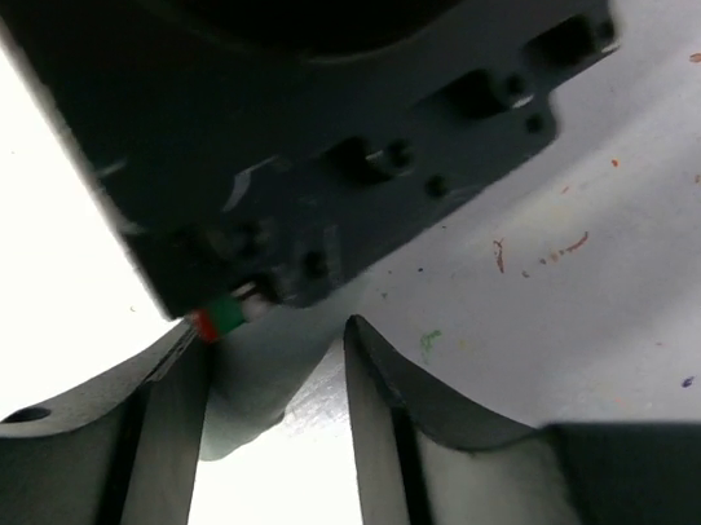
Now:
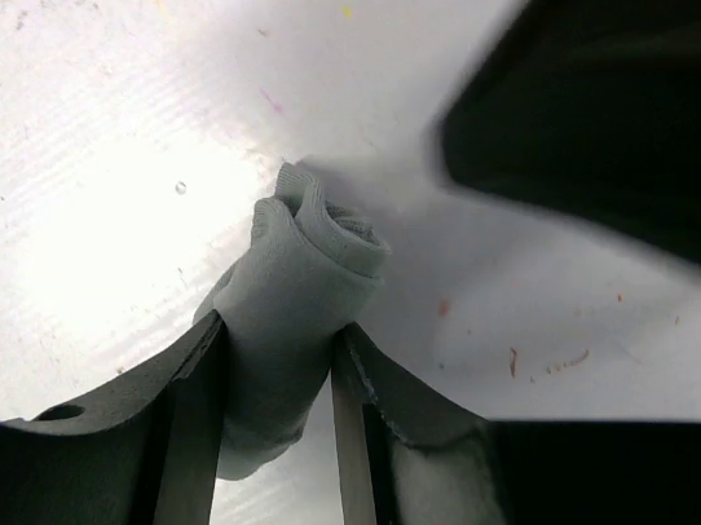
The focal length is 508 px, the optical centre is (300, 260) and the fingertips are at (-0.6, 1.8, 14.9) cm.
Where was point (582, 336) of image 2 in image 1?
[578, 216]
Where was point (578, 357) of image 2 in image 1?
[577, 241]
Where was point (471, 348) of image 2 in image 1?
[450, 246]
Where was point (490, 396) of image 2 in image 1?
[479, 297]
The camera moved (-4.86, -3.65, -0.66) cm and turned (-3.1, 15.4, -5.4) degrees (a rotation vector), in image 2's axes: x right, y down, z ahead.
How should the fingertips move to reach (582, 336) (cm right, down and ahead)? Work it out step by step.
Same point in image 1: (578, 216)
Lens distortion: small
Without the rotation = (578, 216) rotated by (3.1, -15.4, 5.4) degrees = (425, 212)
Disparity in x = 425 - 582 = -157 px
Pixels from centre = 425 - 300 = 125 px
Depth = (focal length * move right - pixels from centre * move ahead) / disparity = (508 * (-4.86) - 125 * (-0.66)) / (-157) = (-2468.88 - (-82.5)) / (-157) = -2386.38 / (-157) = 15.2 cm
Right of the camera = (x - centre x) * depth / focal length = (582 - 300) * 15.2 / 508 = 8.4 cm
Down from the camera = (y - centre y) * depth / focal length = (336 - 260) * 15.2 / 508 = 2.3 cm
From the fingertips = (right, down, depth) - fingertips = (8.4, 2.3, 15.2) - (-0.6, 1.8, 14.9) = (9.0, 0.5, 0.3) cm
Between the fingers? no
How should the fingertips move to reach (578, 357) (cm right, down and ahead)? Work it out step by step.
Same point in image 1: (577, 241)
Lens distortion: small
Without the rotation = (577, 241) rotated by (3.1, -15.4, 5.4) degrees = (421, 234)
Disparity in x = 421 - 578 = -157 px
Pixels from centre = 421 - 300 = 121 px
Depth = (focal length * move right - pixels from centre * move ahead) / disparity = (508 * (-4.86) - 121 * (-0.66)) / (-157) = (-2468.88 - (-79.86)) / (-157) = -2389.02 / (-157) = 15.2 cm
Right of the camera = (x - centre x) * depth / focal length = (578 - 300) * 15.2 / 508 = 8.3 cm
Down from the camera = (y - centre y) * depth / focal length = (357 - 260) * 15.2 / 508 = 2.9 cm
From the fingertips = (right, down, depth) - fingertips = (8.3, 2.9, 15.2) - (-0.6, 1.8, 14.9) = (8.9, 1.1, 0.3) cm
Between the fingers? no
